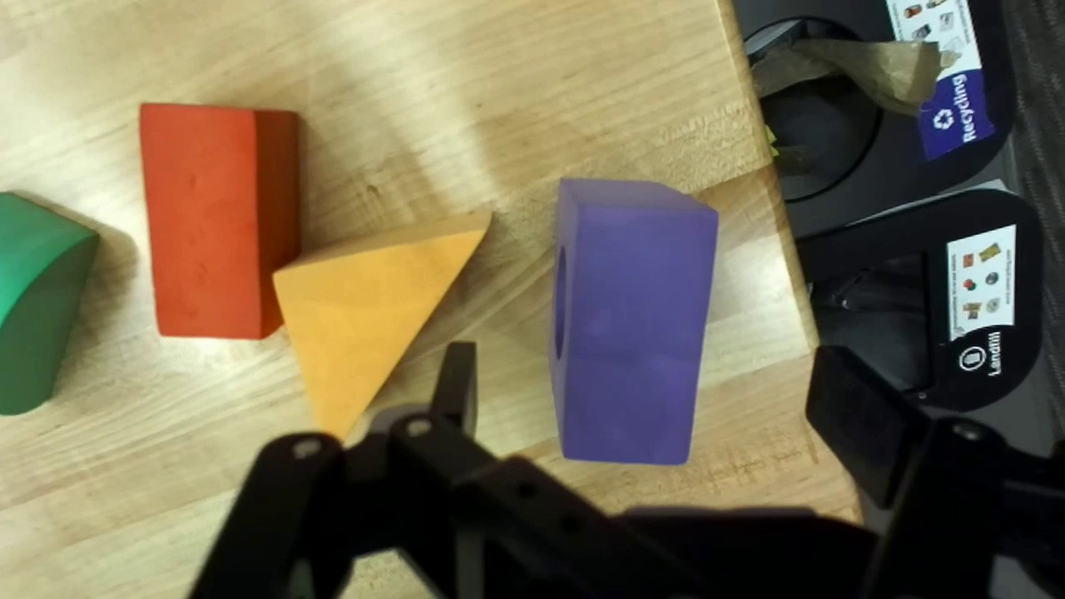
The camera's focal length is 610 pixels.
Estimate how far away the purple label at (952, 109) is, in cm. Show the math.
Real size ≈ 7.7 cm
Edge pixels: (945, 78), (961, 145)
Size in the image = √((961 - 945)² + (145 - 78)²) = 69 px
Depth = focal length · real size / size in the image = 610 · 7.7 / 69 = 68.1 cm
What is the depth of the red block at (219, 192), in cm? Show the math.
Real size ≈ 7.5 cm
Edge pixels: (219, 108), (220, 337)
Size in the image = √((220 - 219)² + (337 - 108)²) = 229 px
Depth = focal length · real size / size in the image = 610 · 7.5 / 229 = 20.0 cm
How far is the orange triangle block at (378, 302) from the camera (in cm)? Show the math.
Real size ≈ 4.7 cm
Edge pixels: (307, 253), (419, 330)
Size in the image = √((419 - 307)² + (330 - 253)²) = 136 px
Depth = focal length · real size / size in the image = 610 · 4.7 / 136 = 21.1 cm
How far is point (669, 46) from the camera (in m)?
0.22
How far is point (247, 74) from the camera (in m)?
0.22
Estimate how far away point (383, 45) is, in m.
0.22
